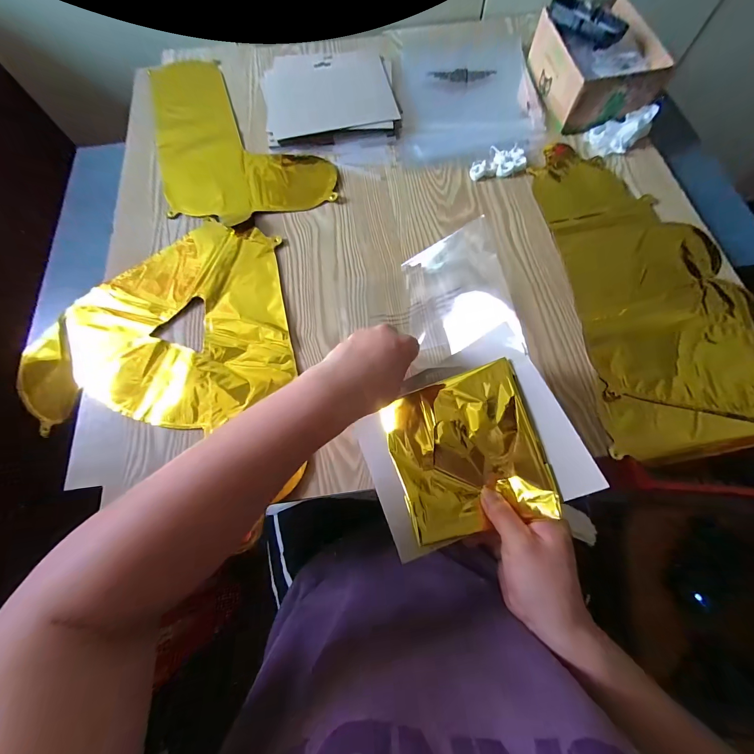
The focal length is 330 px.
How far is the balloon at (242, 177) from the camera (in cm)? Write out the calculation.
Endpoints: (158, 166), (336, 168)
Physical size ~ 28.0 cm
Size in the image = sqrt((336 - 158)**2 + (168 - 166)**2) = 178 px
Distance = focal length * physical size / size in the image = 330 * 28.0 / 178 = 51.9 cm
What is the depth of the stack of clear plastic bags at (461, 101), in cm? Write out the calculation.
Endpoints: (395, 93), (537, 94)
Physical size ~ 23.1 cm
Size in the image = sqrt((537 - 395)**2 + (94 - 93)**2) = 142 px
Distance = focal length * physical size / size in the image = 330 * 23.1 / 142 = 53.7 cm
